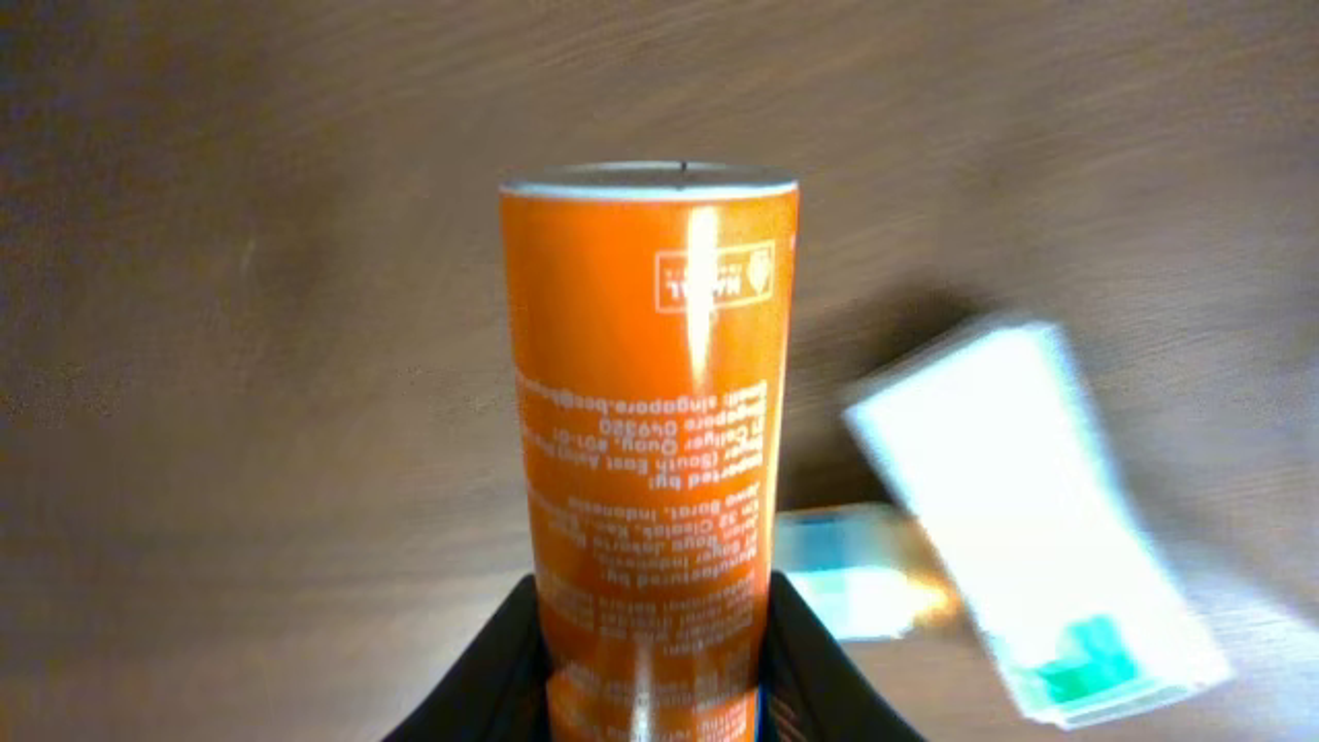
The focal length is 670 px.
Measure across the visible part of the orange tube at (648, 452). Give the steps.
Actual size: about 2.7 cm
Edges: (524, 452), (775, 452)
Apparent size = 775 - 524 = 251 px
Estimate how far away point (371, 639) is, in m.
0.287
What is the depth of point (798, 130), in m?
0.216
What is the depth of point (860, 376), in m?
0.229
